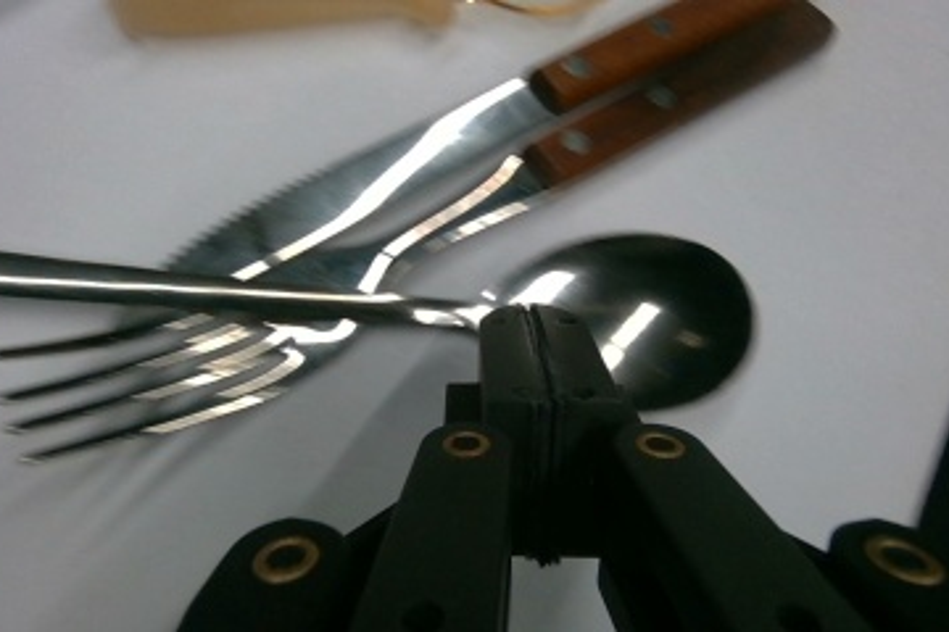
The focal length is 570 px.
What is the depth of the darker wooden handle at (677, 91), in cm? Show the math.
Physical span ≈ 1.3 cm
Endpoints: (667, 72), (693, 118)
Span in the image = √((693 - 667)² + (118 - 72)²) = 53 px
Distance from the camera = focal length · physical span / span in the image = 570 · 1.3 / 53 = 14.0 cm
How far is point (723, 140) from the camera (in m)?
0.148
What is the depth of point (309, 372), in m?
0.112
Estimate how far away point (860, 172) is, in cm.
14.8
